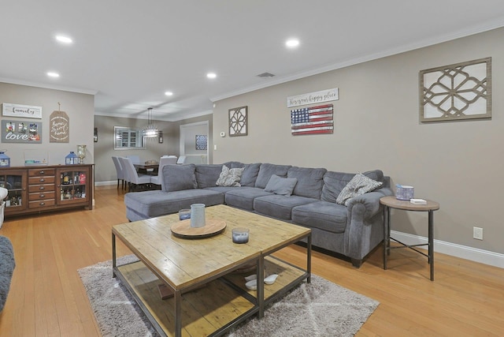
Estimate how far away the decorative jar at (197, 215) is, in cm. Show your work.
Edges: (198, 203), (198, 227)
Physical size ≈ 19.1 cm
Size in pixels = 227 − 203 = 24 px
Focal length ≈ 250 px
Depth = focal length × physical size / size in pixels = 250 × 19.1 / 24 = 199.0 cm
